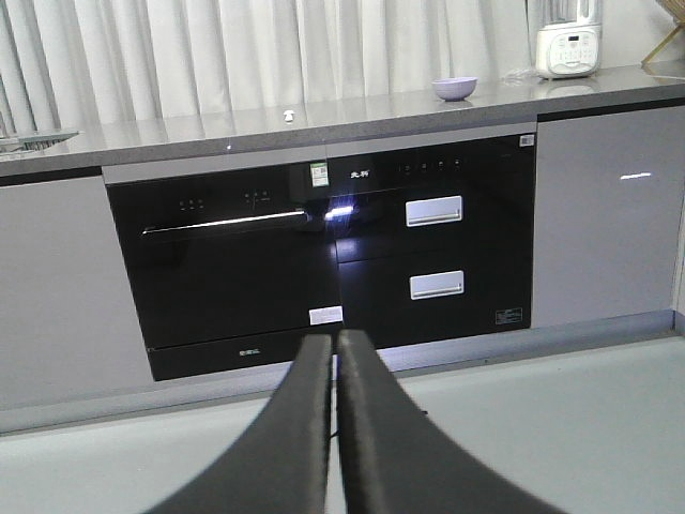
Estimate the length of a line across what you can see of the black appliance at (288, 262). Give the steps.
True size ~ 116.3 cm
Endpoints: (130, 282), (532, 232)
Size in pixels = sqrt((532 - 130)**2 + (282 - 232)**2) = 405 px
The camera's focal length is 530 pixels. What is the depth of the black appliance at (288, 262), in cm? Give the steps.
Distance = focal length * true size / size in pixels = 530 * 116.3 / 405 = 152.2 cm
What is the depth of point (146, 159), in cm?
137.8
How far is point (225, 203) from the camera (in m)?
1.45
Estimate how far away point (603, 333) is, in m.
1.74
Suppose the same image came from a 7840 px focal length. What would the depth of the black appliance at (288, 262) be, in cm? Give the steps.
Distance = focal length * true size / size in pixels = 7840 * 116.3 / 405 = 2251.3 cm
